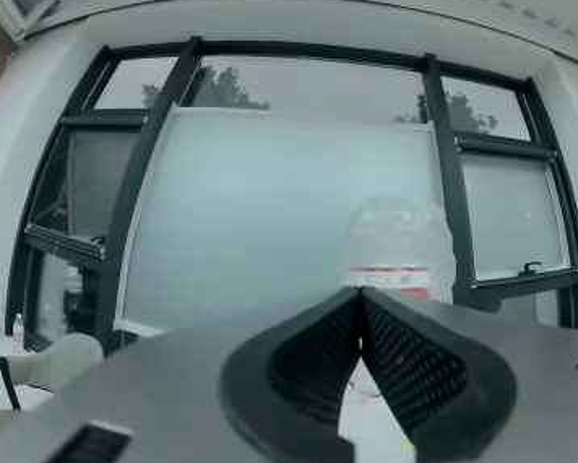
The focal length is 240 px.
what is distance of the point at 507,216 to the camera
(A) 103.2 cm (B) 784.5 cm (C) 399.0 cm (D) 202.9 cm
(A) 103.2 cm
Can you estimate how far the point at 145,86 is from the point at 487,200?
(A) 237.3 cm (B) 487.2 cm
(A) 237.3 cm
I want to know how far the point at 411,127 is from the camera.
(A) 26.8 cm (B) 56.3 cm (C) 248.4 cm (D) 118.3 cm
(D) 118.3 cm
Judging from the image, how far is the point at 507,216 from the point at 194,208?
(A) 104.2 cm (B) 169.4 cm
(B) 169.4 cm
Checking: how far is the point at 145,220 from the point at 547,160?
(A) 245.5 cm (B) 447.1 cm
(A) 245.5 cm
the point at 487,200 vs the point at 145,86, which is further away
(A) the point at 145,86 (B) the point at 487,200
(A) the point at 145,86
